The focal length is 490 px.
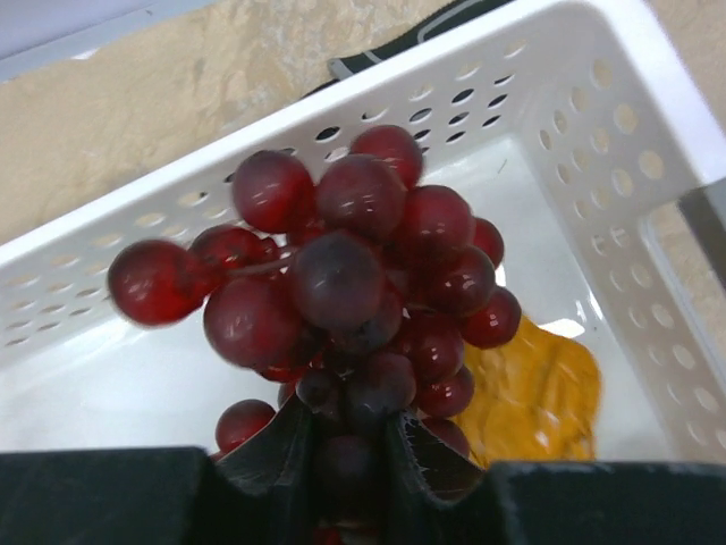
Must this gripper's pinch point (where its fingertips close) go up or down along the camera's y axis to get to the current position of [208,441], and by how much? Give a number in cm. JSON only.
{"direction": "down", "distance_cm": 3.2}

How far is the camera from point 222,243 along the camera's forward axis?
0.12 meters

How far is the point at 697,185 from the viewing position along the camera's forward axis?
0.419ft

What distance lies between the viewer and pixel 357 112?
141 millimetres

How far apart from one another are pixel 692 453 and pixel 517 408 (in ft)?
0.21

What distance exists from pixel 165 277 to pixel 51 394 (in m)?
0.15

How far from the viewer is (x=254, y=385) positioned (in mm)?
203

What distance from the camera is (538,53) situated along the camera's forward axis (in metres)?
0.15

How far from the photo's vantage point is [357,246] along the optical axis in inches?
4.25

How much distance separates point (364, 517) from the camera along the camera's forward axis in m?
0.10

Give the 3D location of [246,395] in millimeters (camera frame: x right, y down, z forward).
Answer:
(-48, 51, 203)

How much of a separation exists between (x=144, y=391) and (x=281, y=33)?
0.558ft

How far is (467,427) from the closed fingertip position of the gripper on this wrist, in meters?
0.06

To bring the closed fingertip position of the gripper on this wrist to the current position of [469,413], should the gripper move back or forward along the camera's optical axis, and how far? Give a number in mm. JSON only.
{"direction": "forward", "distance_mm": 33}

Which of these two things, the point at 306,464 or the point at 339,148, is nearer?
the point at 306,464

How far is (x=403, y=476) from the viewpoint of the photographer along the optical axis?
0.08 metres

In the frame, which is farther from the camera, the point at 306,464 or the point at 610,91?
the point at 610,91

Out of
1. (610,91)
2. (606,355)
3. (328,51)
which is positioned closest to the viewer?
(610,91)

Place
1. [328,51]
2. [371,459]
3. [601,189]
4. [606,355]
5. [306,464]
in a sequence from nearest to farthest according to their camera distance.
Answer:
[306,464], [371,459], [601,189], [606,355], [328,51]

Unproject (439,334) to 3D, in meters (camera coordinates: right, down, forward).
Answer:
(0.020, 0.016, 0.131)

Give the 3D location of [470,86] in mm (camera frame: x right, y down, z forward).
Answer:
(33, -58, 154)

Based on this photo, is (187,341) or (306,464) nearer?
(306,464)

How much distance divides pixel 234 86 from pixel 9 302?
0.13 m

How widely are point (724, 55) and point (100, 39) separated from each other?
0.28m

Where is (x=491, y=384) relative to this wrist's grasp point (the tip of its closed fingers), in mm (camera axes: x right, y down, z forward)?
(51, 3, 35)

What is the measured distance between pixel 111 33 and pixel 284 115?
0.16 metres

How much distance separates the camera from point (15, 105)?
0.765 ft
